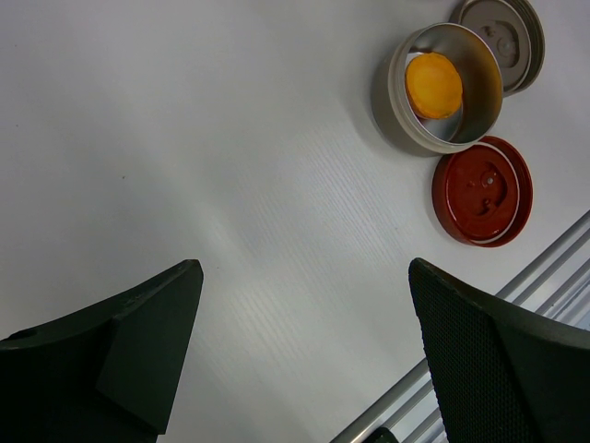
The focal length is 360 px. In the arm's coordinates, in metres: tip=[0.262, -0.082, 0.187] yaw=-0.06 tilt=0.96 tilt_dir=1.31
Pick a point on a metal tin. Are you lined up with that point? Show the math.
Metal tin: pixel (509, 27)
Where the gripper would land if it went straight down: (250, 255)
Gap right in the picture: about 0.284 m
Gap up in the picture: about 0.251 m
Picture right, in the arm's axes = (cos(yaw), sin(yaw)) = (cos(-0.06), sin(-0.06)) = (0.998, -0.060)
Picture up, in the arm's axes = (-sin(yaw), cos(yaw)) = (0.060, 0.998)
Move = gap right * picture right + gap up * picture up = 0.284 * (0.998, -0.060) + 0.251 * (0.060, 0.998) = (0.298, 0.233) m
New position = tip + move = (0.262, -0.082) + (0.298, 0.233) = (0.560, 0.151) m
Distance to move = sqrt(0.298^2 + 0.233^2) = 0.378 m
Lined up (within 0.02 m)? 0.378 >= 0.02, so no
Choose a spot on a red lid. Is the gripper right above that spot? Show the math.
Red lid: pixel (482, 184)
Where the gripper would land if it went straight down: (250, 255)
Gap right in the picture: about 0.247 m
Gap up in the picture: about 0.074 m
Picture right, in the arm's axes = (cos(yaw), sin(yaw)) = (cos(-0.06), sin(-0.06)) = (0.998, -0.060)
Picture up, in the arm's axes = (-sin(yaw), cos(yaw)) = (0.060, 0.998)
Move = gap right * picture right + gap up * picture up = 0.247 * (0.998, -0.060) + 0.074 * (0.060, 0.998) = (0.251, 0.059) m
New position = tip + move = (0.262, -0.082) + (0.251, 0.059) = (0.513, -0.023) m
Distance to move = sqrt(0.251^2 + 0.059^2) = 0.258 m
Lined up (within 0.02 m)? 0.258 >= 0.02, so no
